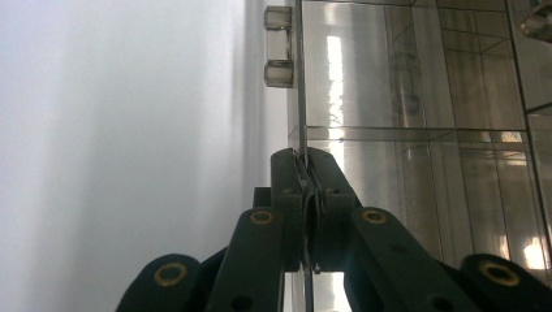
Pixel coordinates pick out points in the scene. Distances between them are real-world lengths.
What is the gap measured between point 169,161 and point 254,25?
0.093m

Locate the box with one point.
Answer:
[415, 130]

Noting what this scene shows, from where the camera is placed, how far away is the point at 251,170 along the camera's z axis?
0.493ft

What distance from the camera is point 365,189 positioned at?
0.159 metres

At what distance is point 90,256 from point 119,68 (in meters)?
0.094

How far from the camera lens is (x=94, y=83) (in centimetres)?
14.3

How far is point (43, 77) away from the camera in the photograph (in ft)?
0.455

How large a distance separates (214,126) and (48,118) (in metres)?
0.079

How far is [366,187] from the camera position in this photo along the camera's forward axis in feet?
0.522

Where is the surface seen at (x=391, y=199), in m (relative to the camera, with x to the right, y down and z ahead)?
(0.066, 0.025, 0.160)

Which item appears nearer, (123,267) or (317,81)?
(123,267)

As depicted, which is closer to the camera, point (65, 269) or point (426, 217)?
point (65, 269)

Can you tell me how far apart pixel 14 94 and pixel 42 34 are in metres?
0.033

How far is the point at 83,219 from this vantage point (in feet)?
0.431

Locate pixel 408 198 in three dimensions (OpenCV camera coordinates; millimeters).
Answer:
(76, 25, 162)

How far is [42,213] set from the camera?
0.129 meters

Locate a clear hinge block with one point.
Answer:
[277,44]

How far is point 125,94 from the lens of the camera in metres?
0.145
